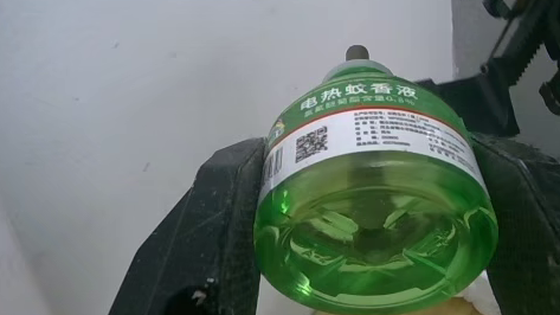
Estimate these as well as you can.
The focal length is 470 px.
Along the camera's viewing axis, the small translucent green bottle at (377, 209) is 74 millimetres out.
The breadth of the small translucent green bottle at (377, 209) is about 44 millimetres.
